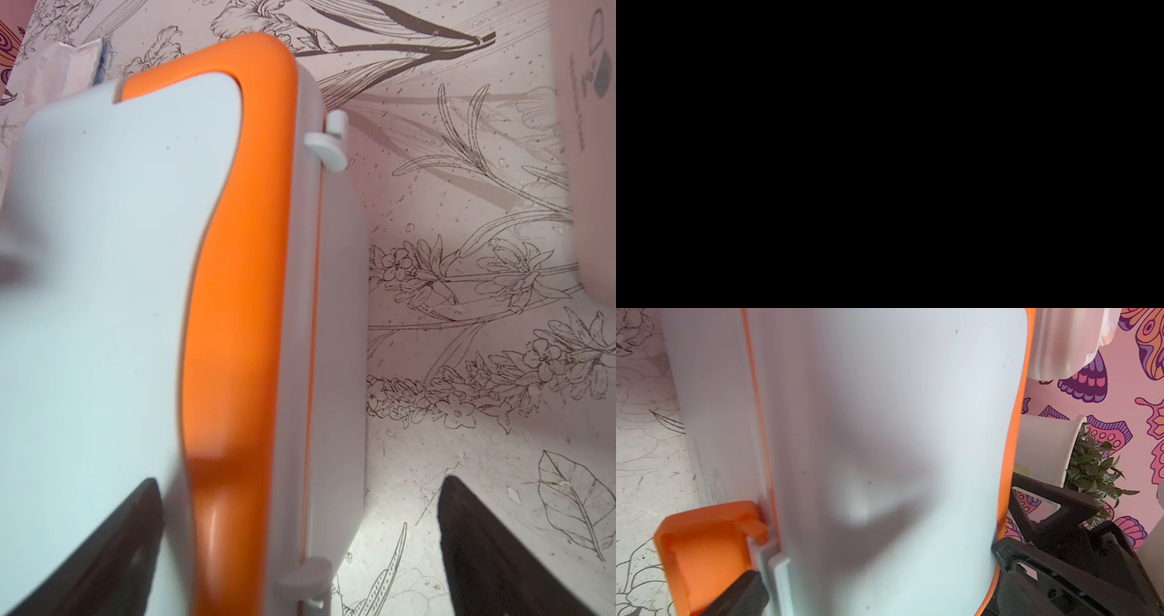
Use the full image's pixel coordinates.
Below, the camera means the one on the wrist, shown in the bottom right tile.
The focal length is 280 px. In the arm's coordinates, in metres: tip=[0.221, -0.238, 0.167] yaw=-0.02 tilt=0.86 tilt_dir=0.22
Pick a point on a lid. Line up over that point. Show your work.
Lid: at (887, 398)
Going straight down, the gripper lands at: (882, 587)
Gap right in the picture ~ 0.000 m
Gap up in the picture ~ 0.061 m
Picture right, in the arm's axes = (cos(yaw), sin(yaw)) = (cos(-0.02), sin(-0.02)) = (1.000, -0.020)
Picture up, in the arm's axes = (-sin(yaw), cos(yaw)) = (0.020, 1.000)
Move = gap right * picture right + gap up * picture up = 0.000 * (1.000, -0.020) + 0.061 * (0.020, 1.000) = (0.001, 0.061) m
New position = tip + move = (0.221, -0.238) + (0.001, 0.061) = (0.222, -0.177) m
Distance to move = sqrt(0.001**2 + 0.061**2) = 0.061 m
Lined up before moving (within 0.02 m)? 0.061 >= 0.02, so no
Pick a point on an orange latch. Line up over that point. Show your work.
Orange latch: at (703, 557)
Going straight down, the gripper lands at: (882, 587)
Gap right in the picture ~ -0.039 m
Gap up in the picture ~ 0.013 m
Picture right, in the arm's axes = (cos(yaw), sin(yaw)) = (cos(-0.02), sin(-0.02)) = (1.000, -0.020)
Picture up, in the arm's axes = (-sin(yaw), cos(yaw)) = (0.020, 1.000)
Move = gap right * picture right + gap up * picture up = -0.039 * (1.000, -0.020) + 0.013 * (0.020, 1.000) = (-0.039, 0.014) m
New position = tip + move = (0.221, -0.238) + (-0.039, 0.014) = (0.182, -0.224) m
Distance to move = sqrt((-0.039)**2 + 0.014**2) = 0.041 m
Lined up before moving (within 0.02 m)? 0.041 >= 0.02, so no
